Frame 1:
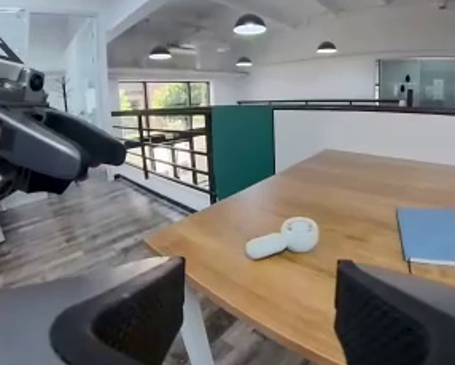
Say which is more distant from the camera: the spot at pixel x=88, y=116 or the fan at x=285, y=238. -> the spot at pixel x=88, y=116
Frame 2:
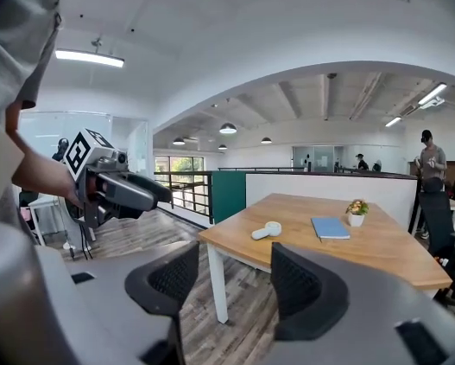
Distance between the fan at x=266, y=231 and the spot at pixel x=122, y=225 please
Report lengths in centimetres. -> 301 centimetres
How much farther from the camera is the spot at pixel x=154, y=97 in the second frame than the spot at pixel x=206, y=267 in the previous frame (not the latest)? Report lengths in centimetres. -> 252 centimetres
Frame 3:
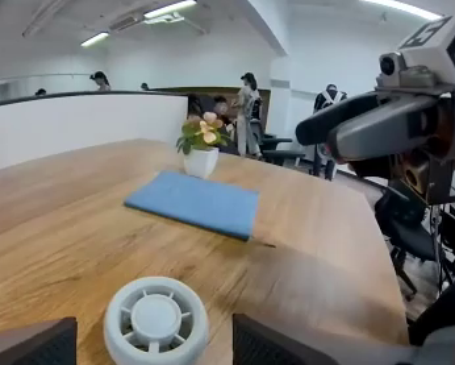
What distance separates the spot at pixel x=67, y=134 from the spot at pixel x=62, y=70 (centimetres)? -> 584 centimetres
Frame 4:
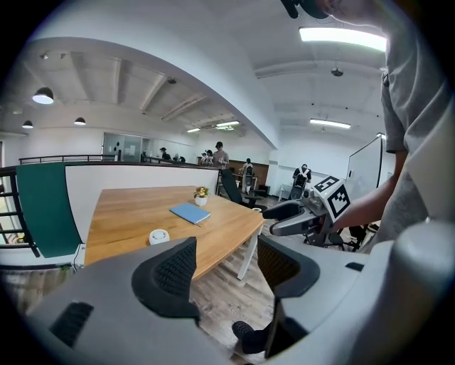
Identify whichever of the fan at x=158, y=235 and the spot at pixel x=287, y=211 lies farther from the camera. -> the fan at x=158, y=235
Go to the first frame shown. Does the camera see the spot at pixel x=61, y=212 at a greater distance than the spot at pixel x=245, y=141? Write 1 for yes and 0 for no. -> 1
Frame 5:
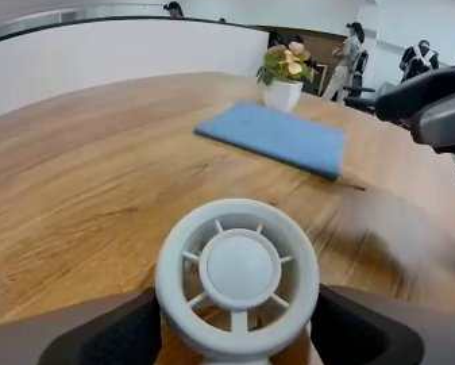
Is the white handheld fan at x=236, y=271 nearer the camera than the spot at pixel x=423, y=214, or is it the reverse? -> the white handheld fan at x=236, y=271
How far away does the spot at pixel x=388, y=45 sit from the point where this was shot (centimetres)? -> 281 centimetres
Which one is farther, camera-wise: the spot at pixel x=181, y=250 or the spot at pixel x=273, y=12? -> the spot at pixel x=273, y=12
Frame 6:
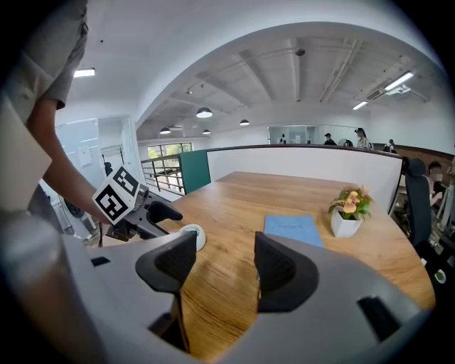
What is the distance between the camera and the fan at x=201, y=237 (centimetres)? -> 26 centimetres
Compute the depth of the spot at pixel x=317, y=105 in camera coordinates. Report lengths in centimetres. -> 367 centimetres
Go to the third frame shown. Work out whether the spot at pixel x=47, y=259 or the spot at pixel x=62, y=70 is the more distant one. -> the spot at pixel x=62, y=70
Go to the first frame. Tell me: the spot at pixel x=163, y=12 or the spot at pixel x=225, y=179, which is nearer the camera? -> the spot at pixel x=225, y=179
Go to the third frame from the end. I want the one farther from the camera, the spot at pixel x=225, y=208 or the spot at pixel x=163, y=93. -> the spot at pixel x=163, y=93
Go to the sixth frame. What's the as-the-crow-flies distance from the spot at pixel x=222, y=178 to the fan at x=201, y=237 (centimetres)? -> 59 centimetres
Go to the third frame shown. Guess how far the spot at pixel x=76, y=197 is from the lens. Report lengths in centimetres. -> 31 centimetres
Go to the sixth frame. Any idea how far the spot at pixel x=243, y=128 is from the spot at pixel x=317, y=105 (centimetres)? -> 405 centimetres
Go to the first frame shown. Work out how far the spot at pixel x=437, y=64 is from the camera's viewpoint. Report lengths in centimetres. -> 389 centimetres
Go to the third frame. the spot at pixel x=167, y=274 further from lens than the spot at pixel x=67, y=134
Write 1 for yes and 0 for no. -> 0
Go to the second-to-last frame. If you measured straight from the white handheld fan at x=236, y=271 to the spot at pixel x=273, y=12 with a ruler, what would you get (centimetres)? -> 541 centimetres
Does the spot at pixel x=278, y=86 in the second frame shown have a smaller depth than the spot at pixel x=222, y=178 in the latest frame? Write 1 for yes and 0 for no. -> 0
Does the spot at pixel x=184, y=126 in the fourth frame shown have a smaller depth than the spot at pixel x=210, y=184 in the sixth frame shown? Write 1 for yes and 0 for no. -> 0
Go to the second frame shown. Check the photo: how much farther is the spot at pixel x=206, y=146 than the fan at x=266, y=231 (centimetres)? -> 580 centimetres
